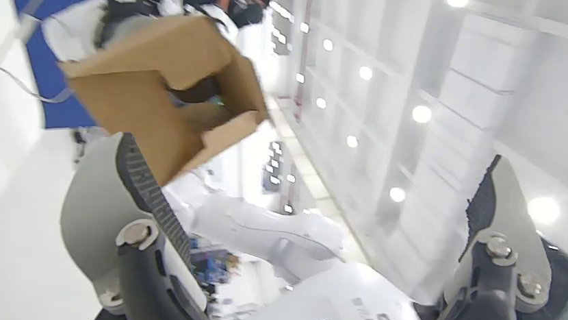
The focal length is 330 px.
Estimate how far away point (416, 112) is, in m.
5.359
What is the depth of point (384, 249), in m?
6.278
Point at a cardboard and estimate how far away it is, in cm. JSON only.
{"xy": [122, 85], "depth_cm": 17.4}
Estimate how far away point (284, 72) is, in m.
8.183
